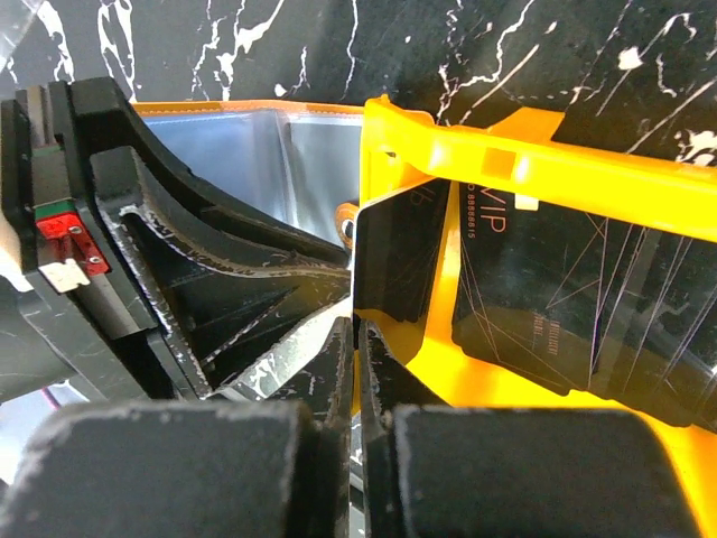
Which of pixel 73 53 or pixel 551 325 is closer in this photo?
pixel 551 325

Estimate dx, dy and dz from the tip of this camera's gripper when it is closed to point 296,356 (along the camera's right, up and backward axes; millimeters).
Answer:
(-39, -31, -118)

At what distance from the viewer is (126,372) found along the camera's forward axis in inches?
4.96

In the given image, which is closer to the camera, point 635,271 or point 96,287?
point 96,287

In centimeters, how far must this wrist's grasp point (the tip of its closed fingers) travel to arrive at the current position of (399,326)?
2.6

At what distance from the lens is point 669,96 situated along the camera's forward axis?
0.14m

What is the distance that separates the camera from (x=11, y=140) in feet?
0.34

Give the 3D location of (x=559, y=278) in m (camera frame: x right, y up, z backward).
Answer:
(0.077, -0.002, -0.171)

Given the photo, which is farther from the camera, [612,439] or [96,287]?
[96,287]

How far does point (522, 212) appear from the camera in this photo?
166 mm

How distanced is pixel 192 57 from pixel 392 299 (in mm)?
156

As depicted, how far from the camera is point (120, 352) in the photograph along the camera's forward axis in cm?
12.4

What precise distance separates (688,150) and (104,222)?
171mm

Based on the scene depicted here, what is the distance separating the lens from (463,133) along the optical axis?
0.392 ft

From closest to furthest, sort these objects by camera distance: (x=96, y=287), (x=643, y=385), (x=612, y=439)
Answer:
(x=612, y=439), (x=96, y=287), (x=643, y=385)

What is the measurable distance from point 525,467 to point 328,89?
7.17 inches

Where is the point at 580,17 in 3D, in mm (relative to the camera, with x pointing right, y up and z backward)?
(69, 82, -138)

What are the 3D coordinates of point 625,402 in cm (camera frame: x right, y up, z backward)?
(10.6, -5.2, -17.5)

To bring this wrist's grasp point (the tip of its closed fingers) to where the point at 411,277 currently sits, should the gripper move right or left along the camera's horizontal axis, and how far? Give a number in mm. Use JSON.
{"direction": "right", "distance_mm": 20}

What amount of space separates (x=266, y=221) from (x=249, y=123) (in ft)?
0.18

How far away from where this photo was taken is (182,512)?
30mm

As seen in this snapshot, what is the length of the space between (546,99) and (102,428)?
0.16 metres

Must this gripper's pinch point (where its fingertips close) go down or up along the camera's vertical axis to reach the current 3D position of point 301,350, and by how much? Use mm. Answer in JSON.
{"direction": "down", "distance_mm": 26}

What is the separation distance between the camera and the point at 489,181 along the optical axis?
0.12m

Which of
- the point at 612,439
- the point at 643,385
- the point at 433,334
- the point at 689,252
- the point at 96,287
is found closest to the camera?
the point at 612,439

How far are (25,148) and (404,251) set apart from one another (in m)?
0.11

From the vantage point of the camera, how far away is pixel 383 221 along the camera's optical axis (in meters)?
0.13
